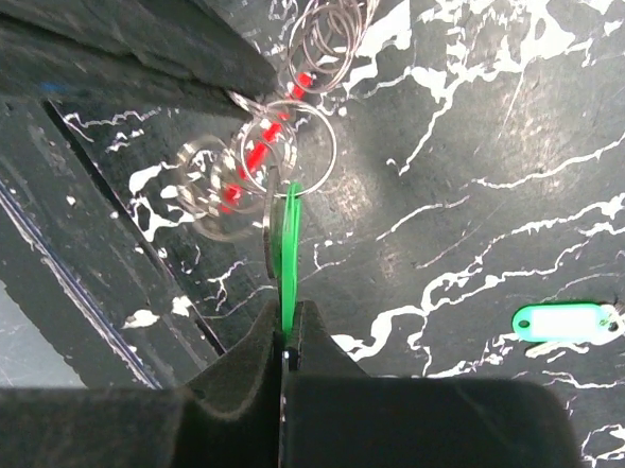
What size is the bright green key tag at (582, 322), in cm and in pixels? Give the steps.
Actual span ≈ 5.6 cm
Opposite edges: (513, 322), (621, 322)
Span in the image = 621 − 513 = 108 px
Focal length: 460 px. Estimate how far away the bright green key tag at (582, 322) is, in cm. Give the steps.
Distance from the camera = focal length × actual span / span in the image = 460 × 5.6 / 108 = 23.9 cm
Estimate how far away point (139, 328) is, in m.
0.322
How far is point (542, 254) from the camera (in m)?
0.243
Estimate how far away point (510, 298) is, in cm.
25.7
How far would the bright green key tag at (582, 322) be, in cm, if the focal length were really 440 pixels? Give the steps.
Distance from the camera = focal length × actual span / span in the image = 440 × 5.6 / 108 = 22.8 cm
